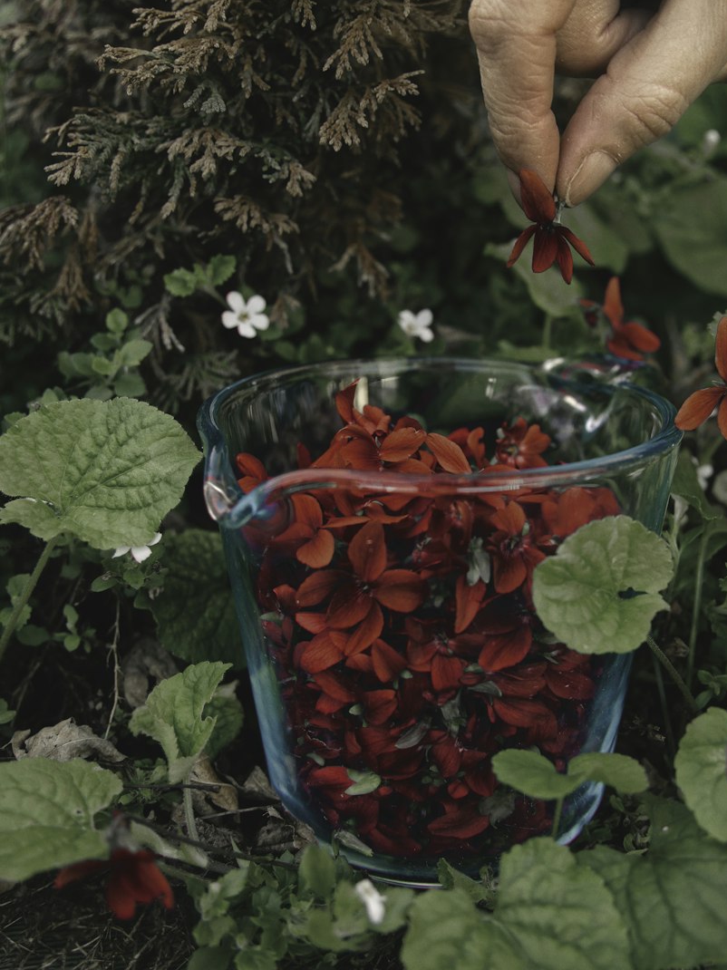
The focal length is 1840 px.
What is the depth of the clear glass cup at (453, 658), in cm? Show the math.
Edges: (430, 359), (430, 887)
Real size: about 12.7 cm
Size in pixels = 887 - 359 = 528 px
Depth = focal length * real size / size in pixels = 1840 * 12.7 / 528 = 44.3 cm
